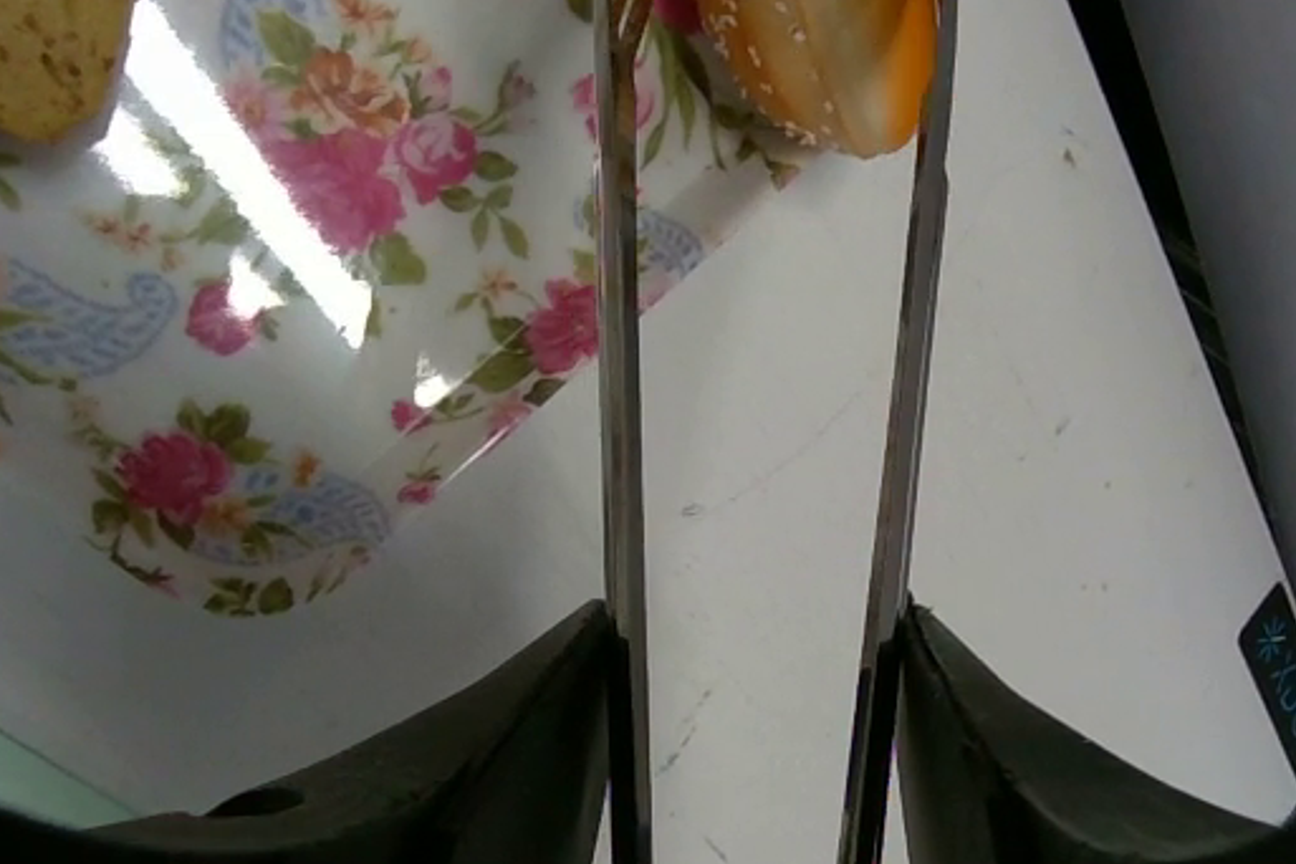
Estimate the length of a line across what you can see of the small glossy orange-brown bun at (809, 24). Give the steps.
Real size ≈ 4.6 cm
Edges: (706, 24), (933, 24)
Apparent size = 933 − 706 = 227 px
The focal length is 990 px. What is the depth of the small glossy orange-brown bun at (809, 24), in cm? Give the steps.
Distance from the camera = focal length × real size / apparent size = 990 × 4.6 / 227 = 20.1 cm
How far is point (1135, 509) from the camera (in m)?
0.34
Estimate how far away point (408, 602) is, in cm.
21.3
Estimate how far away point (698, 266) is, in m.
0.23
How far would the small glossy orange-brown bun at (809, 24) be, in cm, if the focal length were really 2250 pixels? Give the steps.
Distance from the camera = focal length × real size / apparent size = 2250 × 4.6 / 227 = 45.6 cm
